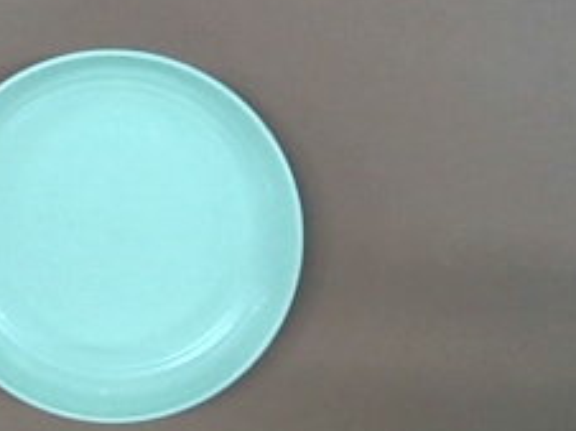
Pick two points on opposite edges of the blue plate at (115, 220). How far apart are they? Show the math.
Actual size ≈ 19.9 cm
Opposite edges: (113, 52), (113, 422)
Apparent size = 422 - 52 = 370 px
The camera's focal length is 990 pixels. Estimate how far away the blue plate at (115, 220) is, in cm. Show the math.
Distance = focal length × actual size / apparent size = 990 × 19.9 / 370 = 53.2 cm
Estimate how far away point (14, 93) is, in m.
0.510
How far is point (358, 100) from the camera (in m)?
0.527
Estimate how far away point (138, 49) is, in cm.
52.6
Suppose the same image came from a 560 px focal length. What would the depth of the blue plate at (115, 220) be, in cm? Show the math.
Distance = focal length × actual size / apparent size = 560 × 19.9 / 370 = 30.1 cm
